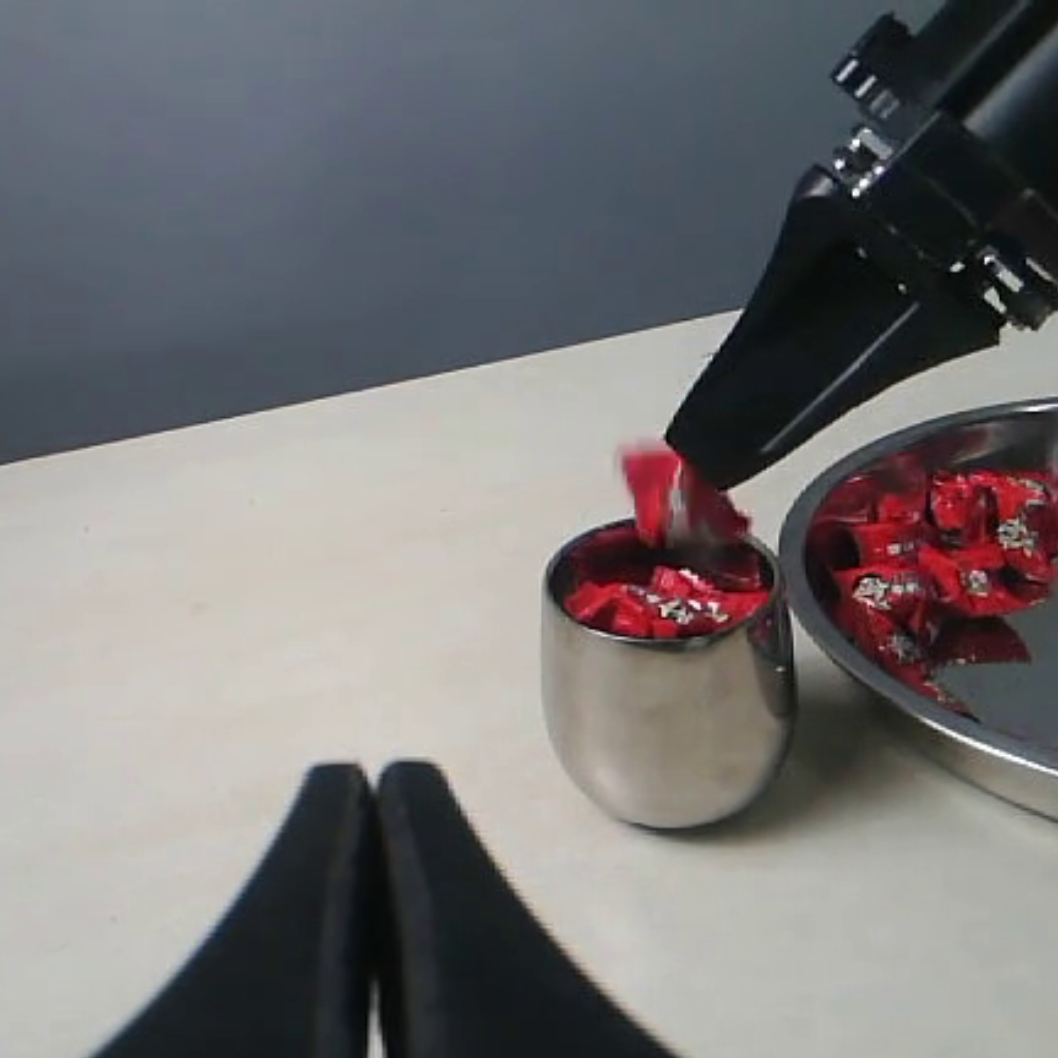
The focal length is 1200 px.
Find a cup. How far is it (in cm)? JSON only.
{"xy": [669, 699], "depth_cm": 34.8}
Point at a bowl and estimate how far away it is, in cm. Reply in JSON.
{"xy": [988, 750], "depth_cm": 34.5}
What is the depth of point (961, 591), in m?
0.432
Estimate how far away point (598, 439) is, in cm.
63.0
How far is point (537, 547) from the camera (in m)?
0.547
